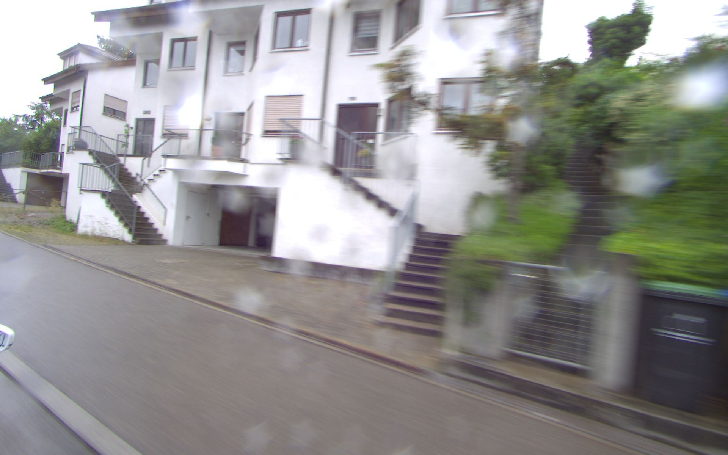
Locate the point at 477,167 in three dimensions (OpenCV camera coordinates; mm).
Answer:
(2724, -1641, 9071)

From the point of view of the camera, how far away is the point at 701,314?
3.10m

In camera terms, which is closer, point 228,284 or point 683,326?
point 683,326

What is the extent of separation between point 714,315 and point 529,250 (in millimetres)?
1934

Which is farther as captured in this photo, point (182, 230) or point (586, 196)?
point (182, 230)

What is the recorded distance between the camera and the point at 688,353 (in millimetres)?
3161

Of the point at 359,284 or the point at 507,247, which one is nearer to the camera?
the point at 507,247

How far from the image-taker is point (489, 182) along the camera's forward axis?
897 centimetres

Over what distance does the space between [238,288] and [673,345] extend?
6.31 metres

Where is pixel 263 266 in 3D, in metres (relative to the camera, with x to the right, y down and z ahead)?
(-2.44, 0.66, 8.93)

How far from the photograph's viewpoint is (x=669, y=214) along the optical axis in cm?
550

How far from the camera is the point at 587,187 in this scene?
27.3 ft

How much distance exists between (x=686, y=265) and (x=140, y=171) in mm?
18243

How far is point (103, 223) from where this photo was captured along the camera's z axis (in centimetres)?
1321

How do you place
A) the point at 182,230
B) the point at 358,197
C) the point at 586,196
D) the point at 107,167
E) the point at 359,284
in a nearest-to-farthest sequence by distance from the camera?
the point at 586,196
the point at 359,284
the point at 358,197
the point at 182,230
the point at 107,167

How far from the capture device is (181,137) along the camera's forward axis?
45.6 ft

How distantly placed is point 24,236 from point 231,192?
6.96 metres

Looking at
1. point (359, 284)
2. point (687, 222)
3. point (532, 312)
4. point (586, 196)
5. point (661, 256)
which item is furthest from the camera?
point (359, 284)

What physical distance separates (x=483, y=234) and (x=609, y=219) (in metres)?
2.45

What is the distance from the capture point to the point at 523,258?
14.4ft

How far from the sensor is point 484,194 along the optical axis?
9.03 metres

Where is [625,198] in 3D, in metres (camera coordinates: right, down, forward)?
(4.71, -0.69, 6.79)

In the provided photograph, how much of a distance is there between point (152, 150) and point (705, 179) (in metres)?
17.6
